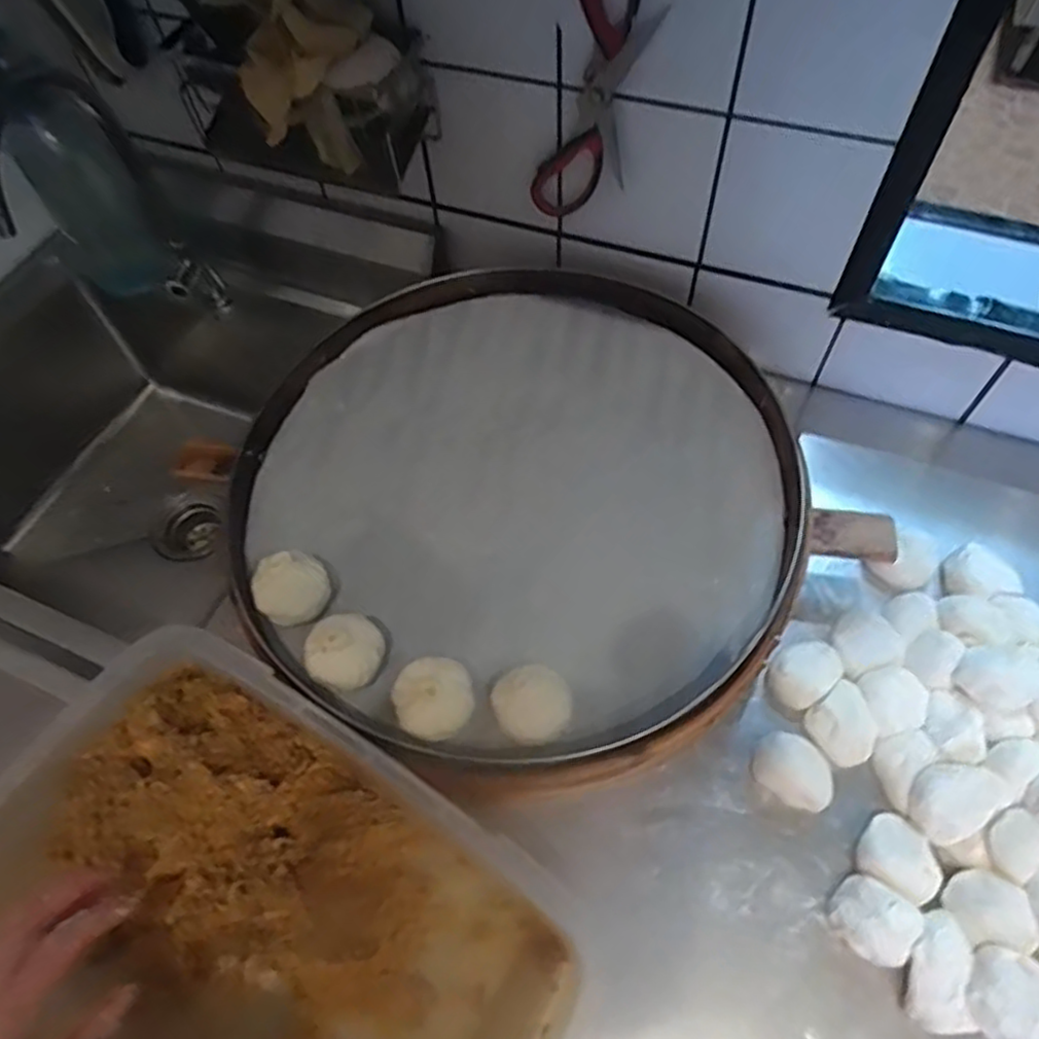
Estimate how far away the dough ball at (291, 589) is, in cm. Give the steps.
Opposite edges: (250, 588), (332, 588)
Physical size ≈ 6.8 cm
Apparent size = 332 − 250 = 82 px
Focal length ≈ 700 px
Distance from the camera = focal length × physical size ÷ apparent size = 700 × 6.8 ÷ 82 = 58.0 cm
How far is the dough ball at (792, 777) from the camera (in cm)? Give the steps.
Opposite edges: (760, 741), (831, 801)
Physical size ≈ 7.5 cm
Apparent size = √((831 − 760)² + (801 − 741)²) = 93 px
Distance from the camera = focal length × physical size ÷ apparent size = 700 × 7.5 ÷ 93 = 56.5 cm
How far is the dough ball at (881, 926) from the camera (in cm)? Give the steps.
Opposite edges: (831, 895), (912, 948)
Physical size ≈ 6.9 cm
Apparent size = √((912 − 831)² + (948 − 895)²) = 97 px
Distance from the camera = focal length × physical size ÷ apparent size = 700 × 6.9 ÷ 97 = 49.8 cm
